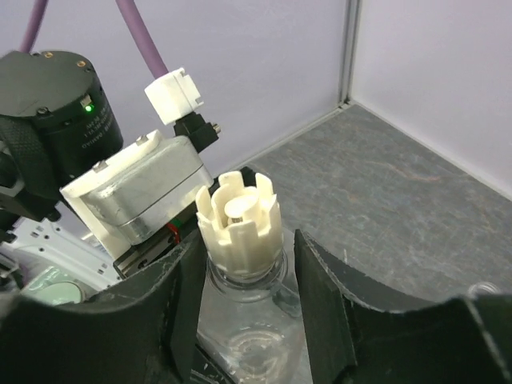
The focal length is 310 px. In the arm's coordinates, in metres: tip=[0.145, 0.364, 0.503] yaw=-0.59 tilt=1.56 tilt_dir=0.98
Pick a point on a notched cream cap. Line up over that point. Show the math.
Notched cream cap: at (238, 219)
Spot straight below the gripper: (250, 236)
Error right in the picture ≈ 0.001 m
Error up in the picture ≈ -0.016 m (measured parallel to the ground, though from here the point appears above the landing spot)
Picture right, in the arm's axes = (cos(yaw), sin(yaw)) = (cos(-0.59), sin(-0.59)) = (0.831, -0.556)
Picture up, in the arm's axes = (-sin(yaw), cos(yaw)) = (0.556, 0.831)
Move = error right × picture right + error up × picture up = 0.001 × (0.831, -0.556) + (-0.016) × (0.556, 0.831) = (-0.008, -0.014) m
Target = tip + move = (0.145, 0.364) + (-0.008, -0.014) = (0.137, 0.350) m
Distance to move = √((-0.008)² + (-0.014)²) = 0.016 m
Lined up to begin with (within 0.02 m)? 0.016 < 0.02, so yes
